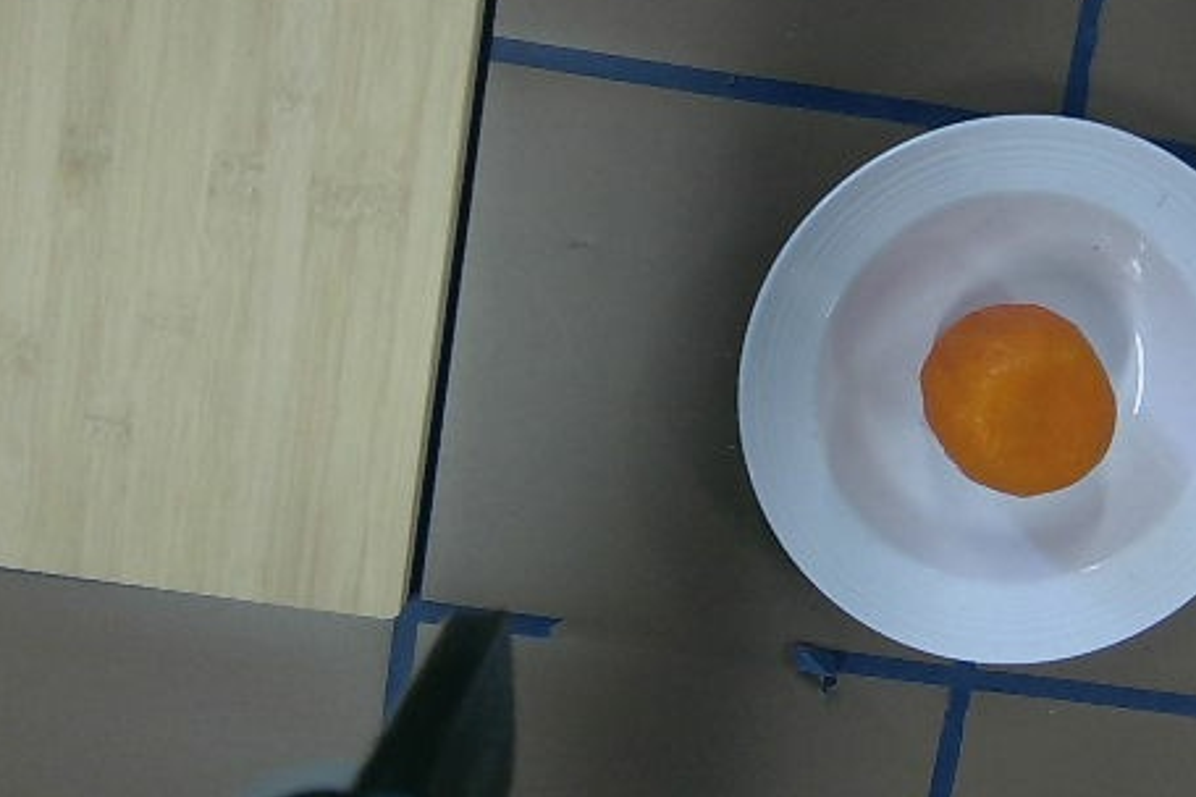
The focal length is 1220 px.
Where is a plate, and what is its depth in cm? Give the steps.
Location: (1076, 216)
Edges: (1018, 116), (1018, 661)
Apparent size = 661 - 116 = 545 px
True size ≈ 22.3 cm
Depth = focal length · true size / apparent size = 1220 · 22.3 / 545 = 49.9 cm
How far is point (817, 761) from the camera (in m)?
0.537
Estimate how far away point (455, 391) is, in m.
0.502
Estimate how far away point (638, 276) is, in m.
0.500
